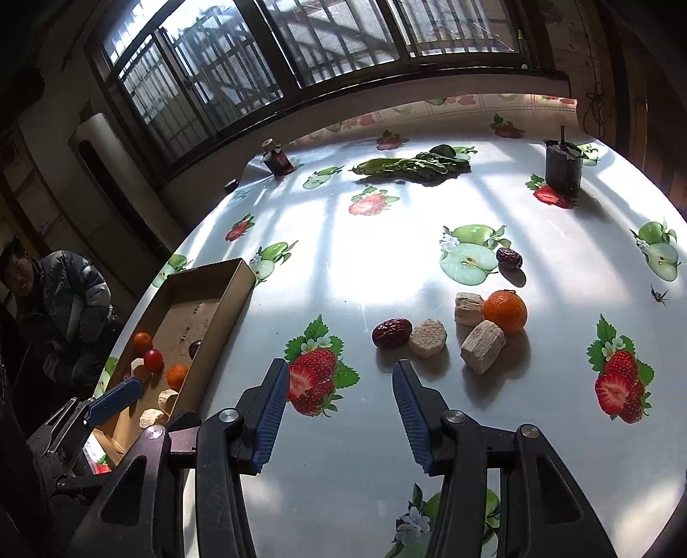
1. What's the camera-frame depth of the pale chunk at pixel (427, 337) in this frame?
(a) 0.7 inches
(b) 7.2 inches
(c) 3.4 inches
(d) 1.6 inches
(b)
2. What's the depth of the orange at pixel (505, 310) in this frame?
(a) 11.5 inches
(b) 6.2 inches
(b)
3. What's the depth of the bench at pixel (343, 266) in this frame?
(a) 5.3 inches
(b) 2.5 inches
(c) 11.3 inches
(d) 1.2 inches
(c)
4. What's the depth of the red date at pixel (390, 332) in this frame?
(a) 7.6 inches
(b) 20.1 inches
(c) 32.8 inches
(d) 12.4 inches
(a)
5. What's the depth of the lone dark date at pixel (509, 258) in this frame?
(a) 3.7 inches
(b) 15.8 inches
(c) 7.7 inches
(c)
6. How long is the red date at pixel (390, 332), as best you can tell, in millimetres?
32 millimetres
